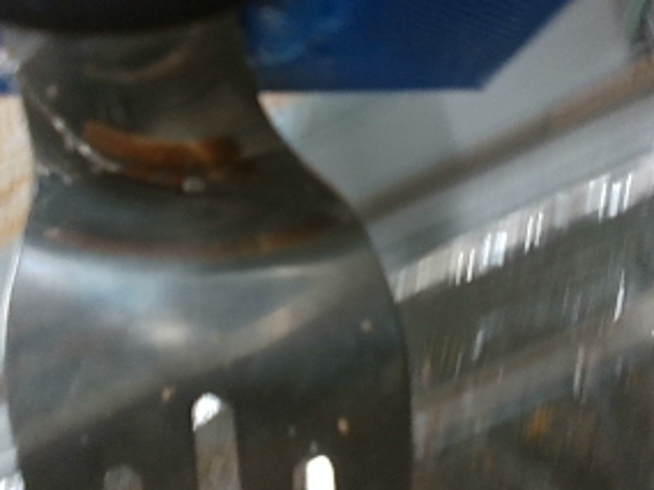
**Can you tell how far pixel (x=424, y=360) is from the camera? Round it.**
Around 15 cm

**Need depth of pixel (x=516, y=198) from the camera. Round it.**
Around 12 cm

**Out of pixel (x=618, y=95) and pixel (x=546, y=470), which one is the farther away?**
Pixel (x=546, y=470)

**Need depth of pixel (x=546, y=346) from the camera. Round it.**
Around 15 cm

